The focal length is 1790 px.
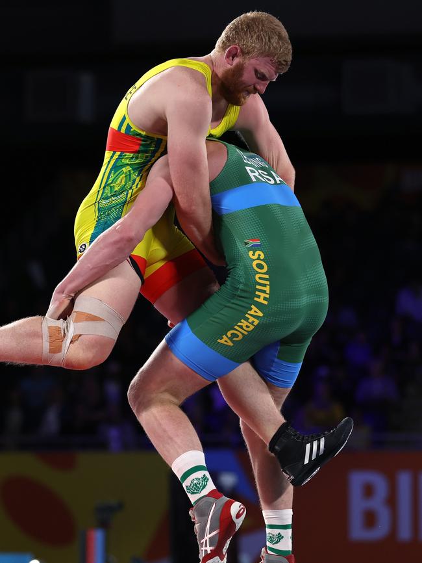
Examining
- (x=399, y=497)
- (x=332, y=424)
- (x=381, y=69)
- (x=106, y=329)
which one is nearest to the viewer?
(x=106, y=329)

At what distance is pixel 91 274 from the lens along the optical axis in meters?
5.55

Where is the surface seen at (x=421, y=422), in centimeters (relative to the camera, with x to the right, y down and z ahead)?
(163, 109, 1384)

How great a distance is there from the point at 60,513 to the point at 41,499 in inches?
6.7

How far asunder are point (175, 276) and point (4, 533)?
701 centimetres

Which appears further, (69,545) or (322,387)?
(322,387)

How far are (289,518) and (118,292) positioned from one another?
1067 millimetres

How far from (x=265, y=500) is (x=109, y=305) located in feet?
3.34

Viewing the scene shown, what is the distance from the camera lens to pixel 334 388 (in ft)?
53.1

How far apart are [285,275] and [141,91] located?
786 millimetres

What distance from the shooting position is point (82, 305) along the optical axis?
555 cm

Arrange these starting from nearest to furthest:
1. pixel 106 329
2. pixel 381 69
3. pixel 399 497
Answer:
pixel 106 329 → pixel 399 497 → pixel 381 69

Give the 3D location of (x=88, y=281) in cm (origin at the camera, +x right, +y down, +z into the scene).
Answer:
(-38, 0, 559)

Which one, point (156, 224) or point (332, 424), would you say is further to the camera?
point (332, 424)

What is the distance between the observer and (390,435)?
12359 mm

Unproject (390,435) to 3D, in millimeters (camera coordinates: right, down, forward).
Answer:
(1239, 1060, 12320)

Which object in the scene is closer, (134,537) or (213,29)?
(134,537)

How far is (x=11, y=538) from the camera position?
41.9ft

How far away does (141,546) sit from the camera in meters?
12.3

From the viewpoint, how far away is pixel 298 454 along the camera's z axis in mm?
5516

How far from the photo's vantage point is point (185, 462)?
549 centimetres

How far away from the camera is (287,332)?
5.70 m

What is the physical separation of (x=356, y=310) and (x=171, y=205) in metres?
13.5
